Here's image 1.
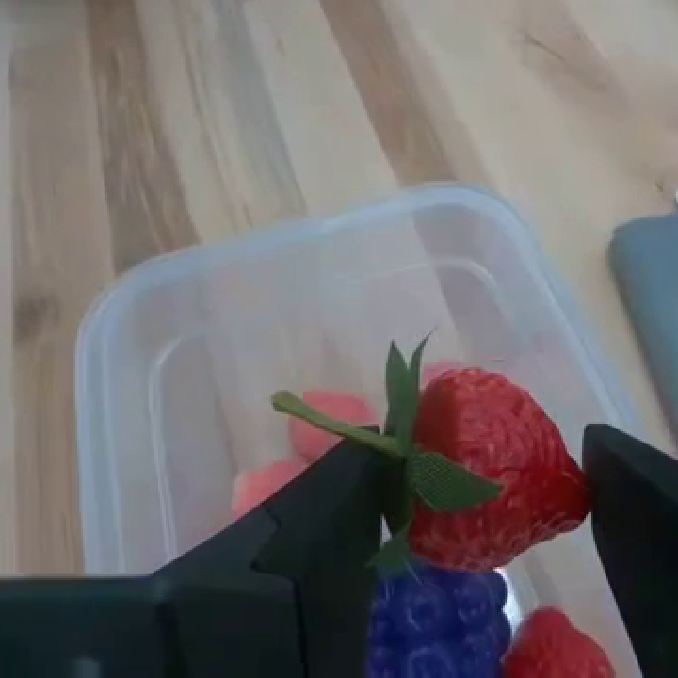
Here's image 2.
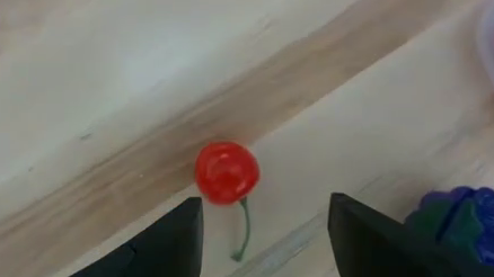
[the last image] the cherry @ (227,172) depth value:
6 inches.
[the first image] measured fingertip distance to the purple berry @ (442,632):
3 inches.
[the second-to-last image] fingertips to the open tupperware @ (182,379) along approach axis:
5 inches.
